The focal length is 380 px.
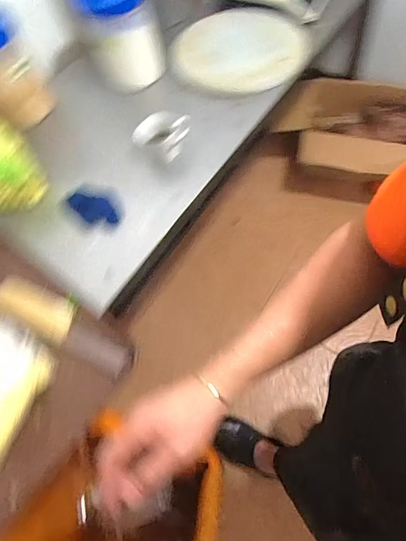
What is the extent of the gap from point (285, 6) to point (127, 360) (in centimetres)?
107.8

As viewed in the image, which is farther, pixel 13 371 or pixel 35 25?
pixel 35 25

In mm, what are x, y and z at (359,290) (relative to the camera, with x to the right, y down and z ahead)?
(174, 20, 411)

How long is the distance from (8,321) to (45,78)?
0.606 m

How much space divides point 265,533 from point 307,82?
5.714 ft

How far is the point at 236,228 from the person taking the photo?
1688mm

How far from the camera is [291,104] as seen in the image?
169.0 cm

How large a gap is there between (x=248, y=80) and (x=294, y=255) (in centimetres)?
93.2

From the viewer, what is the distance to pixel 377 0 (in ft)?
4.730

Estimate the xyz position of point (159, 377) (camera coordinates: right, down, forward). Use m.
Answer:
(-0.161, 0.408, 1.611)

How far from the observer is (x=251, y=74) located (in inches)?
37.76

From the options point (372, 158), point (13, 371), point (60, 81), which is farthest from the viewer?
point (372, 158)

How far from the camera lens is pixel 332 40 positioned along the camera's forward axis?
3.752 ft

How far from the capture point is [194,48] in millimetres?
964

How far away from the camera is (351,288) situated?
1.332ft

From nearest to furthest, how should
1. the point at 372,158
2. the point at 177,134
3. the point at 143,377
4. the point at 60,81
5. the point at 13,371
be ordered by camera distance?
1. the point at 13,371
2. the point at 177,134
3. the point at 60,81
4. the point at 372,158
5. the point at 143,377

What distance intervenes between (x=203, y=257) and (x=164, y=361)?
0.454 m

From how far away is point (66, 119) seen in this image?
3.343 feet

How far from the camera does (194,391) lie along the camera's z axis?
1.268 feet

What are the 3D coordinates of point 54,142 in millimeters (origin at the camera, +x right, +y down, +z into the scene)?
(-396, -353, 1040)

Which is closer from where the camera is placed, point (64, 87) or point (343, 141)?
point (64, 87)

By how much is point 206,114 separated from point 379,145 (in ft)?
2.822

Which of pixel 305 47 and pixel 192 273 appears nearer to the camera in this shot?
pixel 305 47
